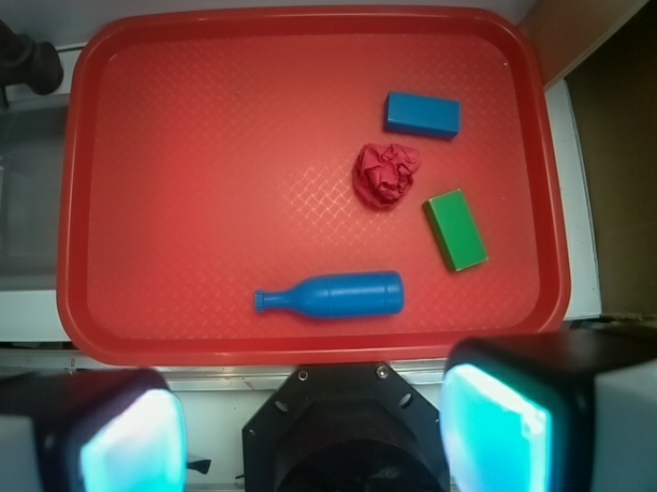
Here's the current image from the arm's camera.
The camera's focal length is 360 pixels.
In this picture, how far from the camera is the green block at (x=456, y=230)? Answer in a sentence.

The depth of the green block at (x=456, y=230) is 283 mm.

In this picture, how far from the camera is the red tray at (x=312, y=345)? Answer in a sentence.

The depth of the red tray at (x=312, y=345) is 272 mm.

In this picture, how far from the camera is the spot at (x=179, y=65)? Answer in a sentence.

The depth of the spot at (x=179, y=65) is 305 mm.

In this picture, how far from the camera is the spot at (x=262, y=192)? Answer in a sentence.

The depth of the spot at (x=262, y=192) is 294 mm.

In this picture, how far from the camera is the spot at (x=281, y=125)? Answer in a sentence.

The depth of the spot at (x=281, y=125) is 302 mm.

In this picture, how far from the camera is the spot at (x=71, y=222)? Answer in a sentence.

The depth of the spot at (x=71, y=222) is 272 mm.

